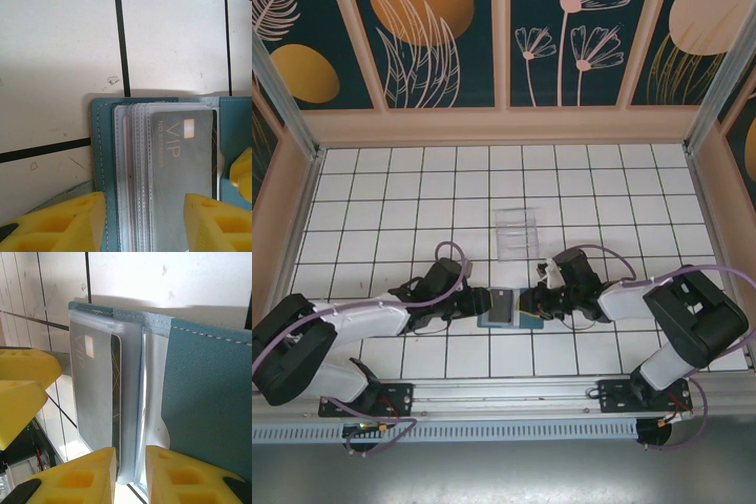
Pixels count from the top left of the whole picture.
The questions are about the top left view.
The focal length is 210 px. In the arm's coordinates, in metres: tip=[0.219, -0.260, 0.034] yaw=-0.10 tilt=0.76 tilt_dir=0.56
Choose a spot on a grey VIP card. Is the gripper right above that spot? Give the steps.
Grey VIP card: pixel (180, 157)
Spot straight below the gripper: (127, 193)
Error right in the picture ≈ 0.032 m
Error up in the picture ≈ 0.016 m
Picture right, in the arm's axes = (cos(yaw), sin(yaw)) = (cos(-0.10), sin(-0.10)) = (0.995, -0.100)
Picture up, in the arm's axes = (-sin(yaw), cos(yaw)) = (0.100, 0.995)
Move = error right * picture right + error up * picture up = 0.032 * (0.995, -0.100) + 0.016 * (0.100, 0.995) = (0.033, 0.013) m
Target = tip + move = (0.219, -0.260) + (0.033, 0.013) = (0.252, -0.247) m
Length of the move = sqrt(0.033^2 + 0.013^2) = 0.035 m
Lined up (within 0.02 m)? 0.035 >= 0.02, so no
